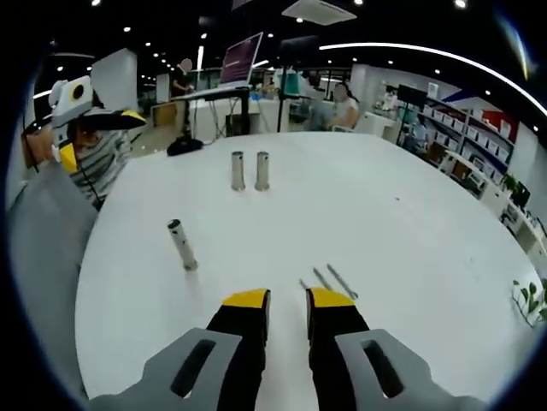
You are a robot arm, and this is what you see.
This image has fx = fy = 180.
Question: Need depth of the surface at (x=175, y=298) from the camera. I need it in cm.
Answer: Its depth is about 14.1 centimeters.

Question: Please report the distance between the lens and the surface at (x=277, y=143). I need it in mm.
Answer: Roughly 527 millimeters from the viewpoint.

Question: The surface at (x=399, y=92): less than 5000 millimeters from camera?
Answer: Yes.

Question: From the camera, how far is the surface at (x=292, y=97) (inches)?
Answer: 62.1 inches or so.

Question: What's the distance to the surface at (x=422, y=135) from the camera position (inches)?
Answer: About 109.1 inches.

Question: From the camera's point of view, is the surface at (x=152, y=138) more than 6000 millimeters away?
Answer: No.

